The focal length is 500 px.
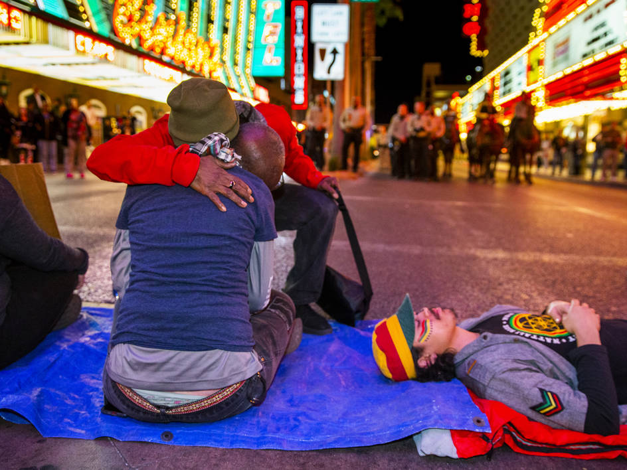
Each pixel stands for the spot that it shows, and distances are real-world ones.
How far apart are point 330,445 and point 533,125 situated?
1349cm

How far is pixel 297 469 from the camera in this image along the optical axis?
1791mm

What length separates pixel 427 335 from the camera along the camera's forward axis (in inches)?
87.5

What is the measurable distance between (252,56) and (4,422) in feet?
90.3

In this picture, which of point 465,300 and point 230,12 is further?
point 230,12

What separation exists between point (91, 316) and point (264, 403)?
150cm

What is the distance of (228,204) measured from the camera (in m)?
1.77

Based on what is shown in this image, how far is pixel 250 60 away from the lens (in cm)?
2752

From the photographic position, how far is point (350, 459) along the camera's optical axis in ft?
6.10

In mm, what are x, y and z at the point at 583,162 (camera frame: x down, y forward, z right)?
(-3071, 21026, 11398)

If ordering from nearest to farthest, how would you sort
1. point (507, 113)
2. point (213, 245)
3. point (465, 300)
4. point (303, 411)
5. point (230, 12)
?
point (213, 245) → point (303, 411) → point (465, 300) → point (230, 12) → point (507, 113)

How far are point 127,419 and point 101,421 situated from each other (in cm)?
10

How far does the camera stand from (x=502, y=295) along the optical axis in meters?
3.84

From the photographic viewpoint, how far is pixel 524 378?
6.32ft

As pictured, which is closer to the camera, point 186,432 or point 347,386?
point 186,432

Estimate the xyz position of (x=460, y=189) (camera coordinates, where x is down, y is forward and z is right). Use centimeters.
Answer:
(-115, 1265, 372)

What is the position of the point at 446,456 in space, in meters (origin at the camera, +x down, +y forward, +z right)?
(0.83, 1.87, 0.50)

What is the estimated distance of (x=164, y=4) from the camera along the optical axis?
17.9 m

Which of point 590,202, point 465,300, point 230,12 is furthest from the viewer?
point 230,12

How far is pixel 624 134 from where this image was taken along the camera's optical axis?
926 inches

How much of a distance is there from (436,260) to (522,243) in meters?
1.57

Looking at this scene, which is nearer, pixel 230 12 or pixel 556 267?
pixel 556 267

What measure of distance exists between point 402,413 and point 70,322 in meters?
2.00
